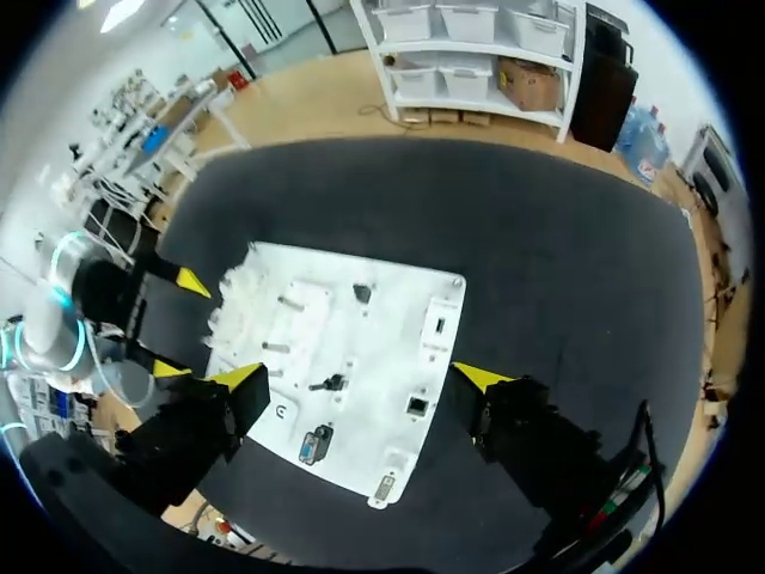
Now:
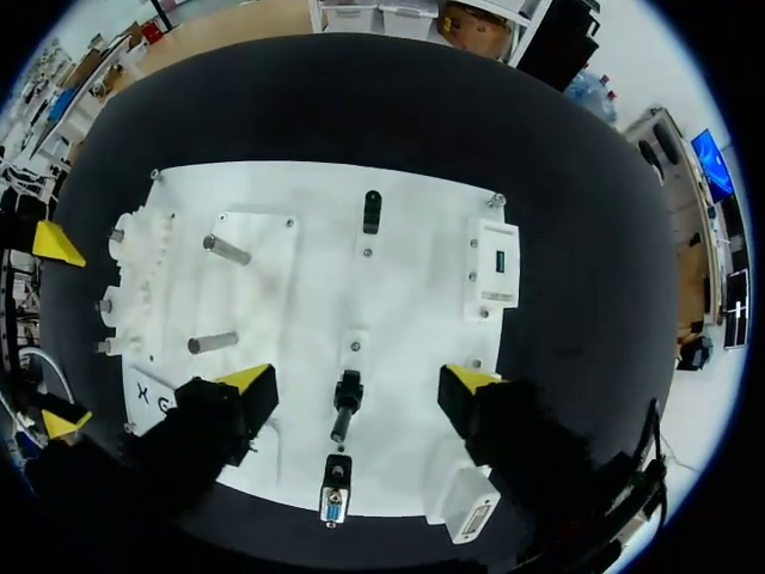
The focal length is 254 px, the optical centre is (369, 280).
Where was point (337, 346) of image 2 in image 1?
[341, 362]
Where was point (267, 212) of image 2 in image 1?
[316, 284]
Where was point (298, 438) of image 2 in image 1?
[309, 414]
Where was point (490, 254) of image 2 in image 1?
[433, 320]
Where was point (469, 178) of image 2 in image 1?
[444, 265]
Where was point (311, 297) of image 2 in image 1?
[332, 334]
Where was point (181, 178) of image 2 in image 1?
[268, 252]
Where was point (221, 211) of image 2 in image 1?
[291, 279]
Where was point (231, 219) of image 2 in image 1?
[295, 286]
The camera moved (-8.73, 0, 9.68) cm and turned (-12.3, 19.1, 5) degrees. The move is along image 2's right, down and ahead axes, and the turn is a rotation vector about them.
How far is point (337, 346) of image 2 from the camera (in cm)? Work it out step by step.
Same point in image 1: (341, 362)
Lens distortion: small
With the camera's turn undone = (341, 362) rotated by (12.3, -19.1, -5) degrees = (258, 315)
Disparity in x = 258 − 337 = -79 px
Pixels from centre = 258 − 369 = -111 px
Depth = (focal length × move right − pixels from centre × move ahead) / disparity = (254 × (-8.73) − (-111) × 9.68) / (-79) = (-2217.42 − (-1074.48)) / (-79) = -1142.94 / (-79) = 14.5 cm
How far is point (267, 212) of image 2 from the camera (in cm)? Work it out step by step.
Same point in image 1: (316, 284)
Lens distortion: too large to triangulate
Depth by eye ≈ 15.4 cm
